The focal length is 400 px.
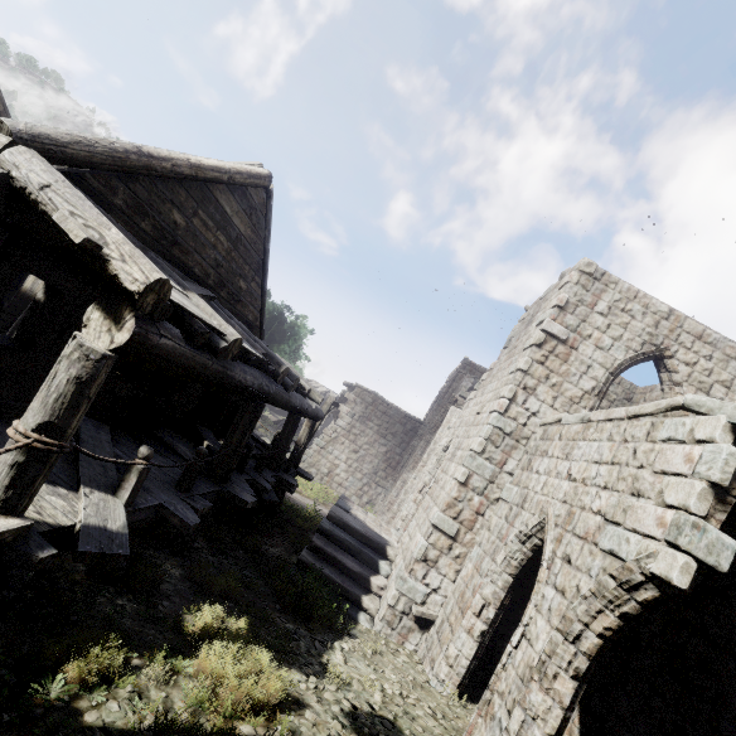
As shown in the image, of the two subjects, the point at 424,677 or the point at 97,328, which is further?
the point at 424,677

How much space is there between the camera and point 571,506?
22.1ft

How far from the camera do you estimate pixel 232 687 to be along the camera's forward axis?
445 cm

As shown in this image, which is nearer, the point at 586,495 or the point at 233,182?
the point at 586,495

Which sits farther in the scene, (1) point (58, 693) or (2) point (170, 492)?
(2) point (170, 492)

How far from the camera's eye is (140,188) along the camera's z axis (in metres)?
6.51

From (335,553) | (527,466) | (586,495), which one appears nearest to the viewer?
(586,495)

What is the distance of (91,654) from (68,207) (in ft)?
14.7

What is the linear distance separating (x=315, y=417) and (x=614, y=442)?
9.69m

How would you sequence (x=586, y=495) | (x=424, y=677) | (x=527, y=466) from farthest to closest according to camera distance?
(x=527, y=466)
(x=424, y=677)
(x=586, y=495)

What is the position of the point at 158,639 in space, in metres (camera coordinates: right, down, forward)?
(-2.47, 3.21, 4.93)

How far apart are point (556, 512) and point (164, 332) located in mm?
6840

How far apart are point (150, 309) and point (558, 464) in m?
7.62

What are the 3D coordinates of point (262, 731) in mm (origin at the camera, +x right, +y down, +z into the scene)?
(-993, 3467, 3950)

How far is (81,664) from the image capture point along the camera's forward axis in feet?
12.0

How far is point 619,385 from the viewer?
15841mm

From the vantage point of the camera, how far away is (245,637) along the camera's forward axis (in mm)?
5642

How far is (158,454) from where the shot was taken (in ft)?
25.6

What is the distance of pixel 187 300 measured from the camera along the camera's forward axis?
6.02 meters

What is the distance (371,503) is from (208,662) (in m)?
19.3

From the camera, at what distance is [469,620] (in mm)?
7813

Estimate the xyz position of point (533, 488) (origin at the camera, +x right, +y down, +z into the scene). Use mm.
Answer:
(3548, 2561, 8522)

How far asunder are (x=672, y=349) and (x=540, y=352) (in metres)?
3.54
